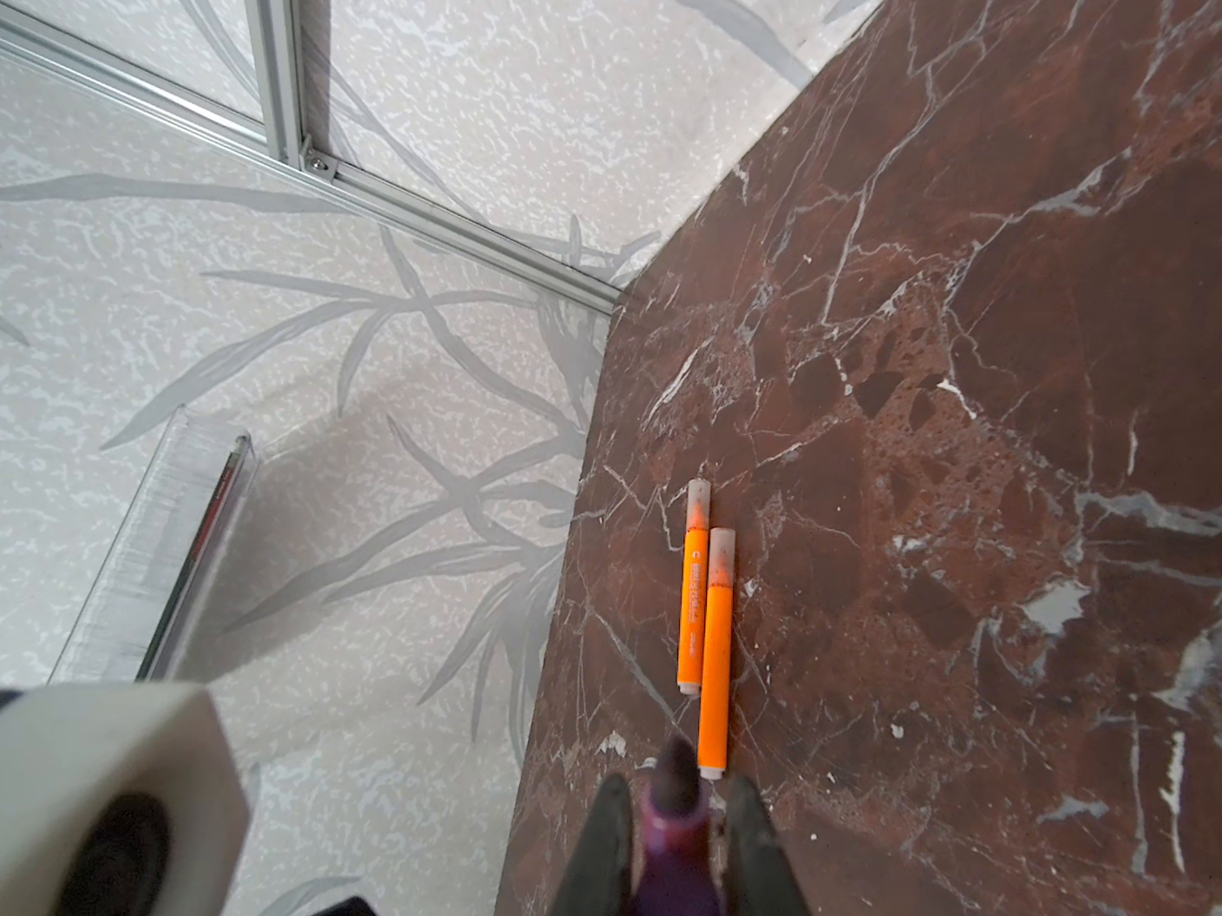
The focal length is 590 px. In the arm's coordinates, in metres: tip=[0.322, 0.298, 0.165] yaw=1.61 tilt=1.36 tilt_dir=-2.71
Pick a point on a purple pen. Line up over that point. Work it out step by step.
Purple pen: pixel (676, 902)
Spot straight below the gripper: (662, 802)
Offset right in the image: about 0.007 m
Offset up in the image: about -0.013 m
Image right, in the arm's axes = (cos(yaw), sin(yaw)) = (cos(1.61), sin(1.61)) = (-0.039, 0.999)
Image up, in the arm's axes = (-sin(yaw), cos(yaw)) = (-0.999, -0.039)
Move = offset right * image right + offset up * image up = 0.007 * (-0.039, 0.999) + (-0.013) * (-0.999, -0.039) = (0.013, 0.007) m
Goal = tip + move = (0.322, 0.298) + (0.013, 0.007) = (0.335, 0.305) m
Length of the move = sqrt(0.013^2 + 0.007^2) = 0.015 m
Lined up already (within 0.02 m)? 0.015 < 0.02, so yes
